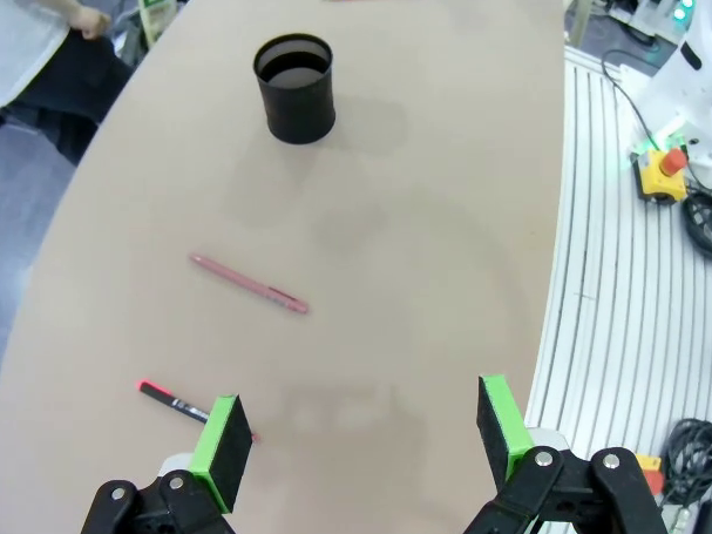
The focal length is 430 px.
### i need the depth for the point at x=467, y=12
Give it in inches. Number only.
22.0

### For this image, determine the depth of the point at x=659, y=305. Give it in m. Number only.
0.564

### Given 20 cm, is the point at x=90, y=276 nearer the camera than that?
no

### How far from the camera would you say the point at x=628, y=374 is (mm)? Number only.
532

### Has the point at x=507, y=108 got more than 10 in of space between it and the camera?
yes

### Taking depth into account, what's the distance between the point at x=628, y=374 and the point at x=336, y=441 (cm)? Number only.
45.2

